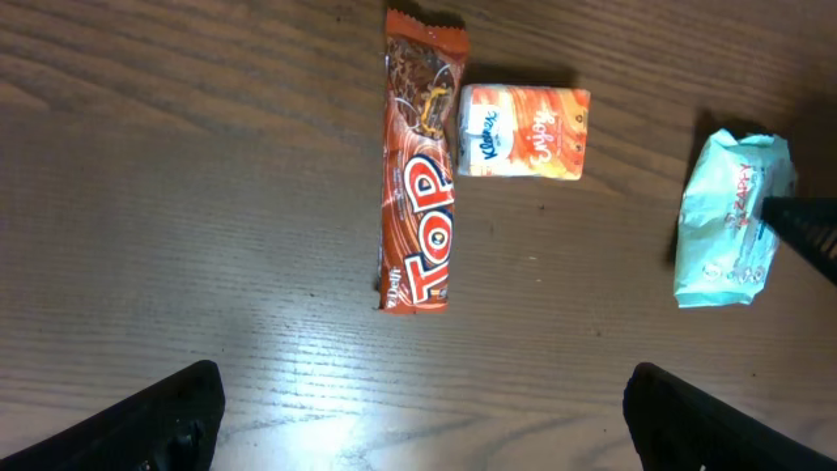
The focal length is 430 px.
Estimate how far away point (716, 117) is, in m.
0.299
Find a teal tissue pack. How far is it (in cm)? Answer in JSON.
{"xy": [727, 242], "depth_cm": 29.9}
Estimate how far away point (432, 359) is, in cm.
30.2
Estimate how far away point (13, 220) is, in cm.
23.1
